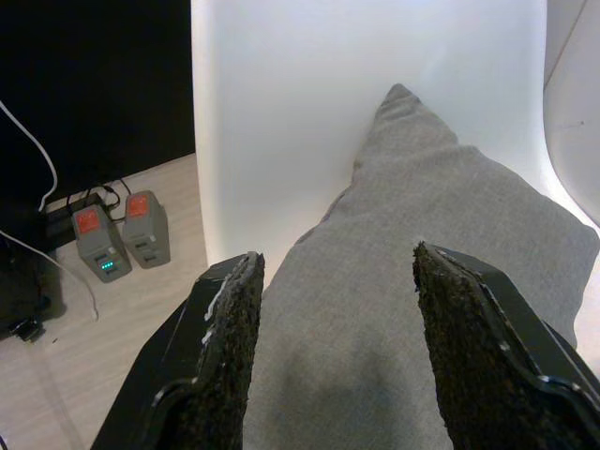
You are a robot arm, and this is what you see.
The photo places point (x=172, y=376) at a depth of 6.1 cm.
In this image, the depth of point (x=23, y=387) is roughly 77.6 cm.
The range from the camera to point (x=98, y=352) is 80.9 cm.
